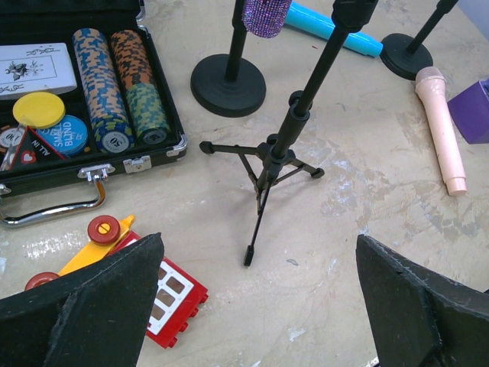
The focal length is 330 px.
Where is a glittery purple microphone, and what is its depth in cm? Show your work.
Position in the image: (268, 21)
Opposite edges: (242, 19), (285, 19)
Size in the image = 285 - 242 = 43 px
Actual size ≈ 3.7 cm
Depth = focal length × actual size / size in the image = 330 × 3.7 / 43 = 28.4 cm
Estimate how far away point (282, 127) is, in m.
0.298
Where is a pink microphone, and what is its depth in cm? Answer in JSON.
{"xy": [430, 80], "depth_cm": 55.4}
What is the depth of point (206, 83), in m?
0.458
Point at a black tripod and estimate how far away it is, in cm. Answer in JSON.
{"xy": [280, 152], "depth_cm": 32.6}
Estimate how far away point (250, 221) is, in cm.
40.3
